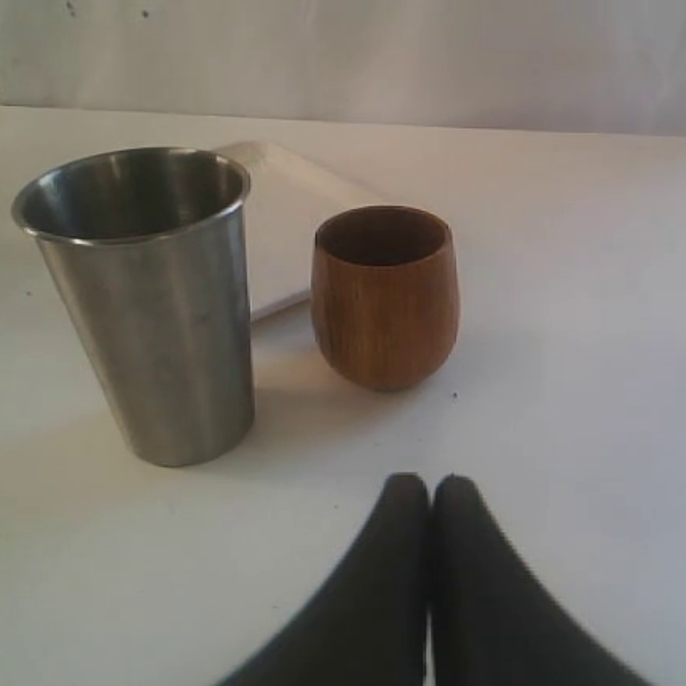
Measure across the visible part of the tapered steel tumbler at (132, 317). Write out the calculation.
Physical span ≈ 13.4 cm
Edge pixels: (129, 150), (136, 455)
Span in the image = √((136 - 129)² + (455 - 150)²) = 305 px
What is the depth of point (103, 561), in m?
0.311
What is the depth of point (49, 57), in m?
0.724
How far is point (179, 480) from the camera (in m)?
0.347
